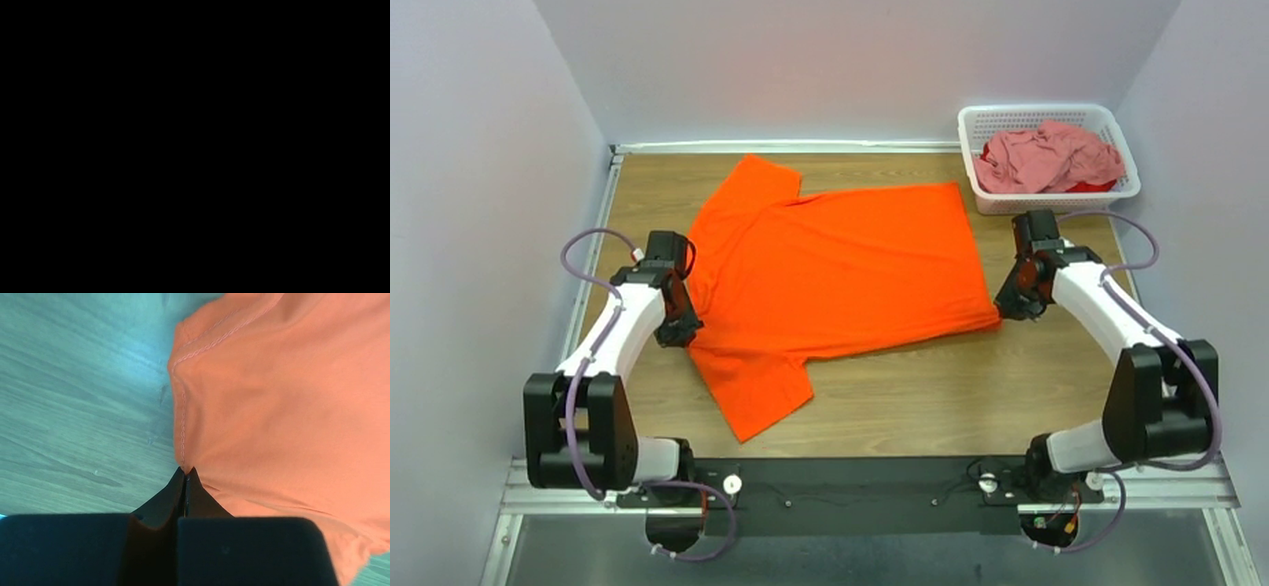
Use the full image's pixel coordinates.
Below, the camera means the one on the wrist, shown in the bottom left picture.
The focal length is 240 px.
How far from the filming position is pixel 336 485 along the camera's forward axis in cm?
20.2

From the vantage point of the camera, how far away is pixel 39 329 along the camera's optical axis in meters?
0.149

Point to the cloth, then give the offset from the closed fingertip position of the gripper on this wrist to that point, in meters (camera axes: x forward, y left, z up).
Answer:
[286,402], offset (0.017, -0.069, 0.044)

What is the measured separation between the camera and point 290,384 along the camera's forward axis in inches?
6.28

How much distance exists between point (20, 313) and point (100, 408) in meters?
0.072

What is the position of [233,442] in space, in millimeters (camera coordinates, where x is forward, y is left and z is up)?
(181, -28, 0)

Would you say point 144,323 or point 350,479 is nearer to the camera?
point 144,323

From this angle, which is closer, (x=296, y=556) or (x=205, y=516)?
(x=296, y=556)

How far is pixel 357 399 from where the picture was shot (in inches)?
6.43

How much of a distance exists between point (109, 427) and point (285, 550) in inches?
6.95

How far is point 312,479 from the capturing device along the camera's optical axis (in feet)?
0.651

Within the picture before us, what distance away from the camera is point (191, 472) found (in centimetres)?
13.0

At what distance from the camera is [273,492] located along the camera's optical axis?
0.202 meters

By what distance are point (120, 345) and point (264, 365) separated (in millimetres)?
93

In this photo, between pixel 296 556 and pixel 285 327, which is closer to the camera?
pixel 296 556

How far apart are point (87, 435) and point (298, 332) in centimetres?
16.8

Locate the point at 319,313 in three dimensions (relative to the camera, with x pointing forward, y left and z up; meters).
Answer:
(0.137, -0.071, 0.075)

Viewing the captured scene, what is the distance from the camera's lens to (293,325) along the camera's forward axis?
0.462 ft
